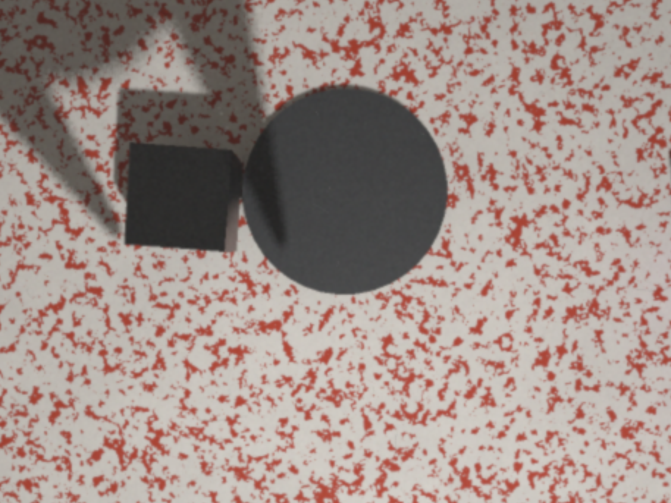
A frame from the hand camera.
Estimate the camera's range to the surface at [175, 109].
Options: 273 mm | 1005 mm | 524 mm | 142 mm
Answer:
273 mm
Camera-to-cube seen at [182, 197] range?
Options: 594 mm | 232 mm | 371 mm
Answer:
232 mm
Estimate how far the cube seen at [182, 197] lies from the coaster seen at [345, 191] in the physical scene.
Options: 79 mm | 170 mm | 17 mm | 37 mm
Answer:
79 mm
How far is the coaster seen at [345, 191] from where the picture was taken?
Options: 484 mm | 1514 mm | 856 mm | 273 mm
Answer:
273 mm
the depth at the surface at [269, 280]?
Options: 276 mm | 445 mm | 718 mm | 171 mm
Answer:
276 mm
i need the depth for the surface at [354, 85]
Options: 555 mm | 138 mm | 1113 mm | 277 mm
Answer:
277 mm
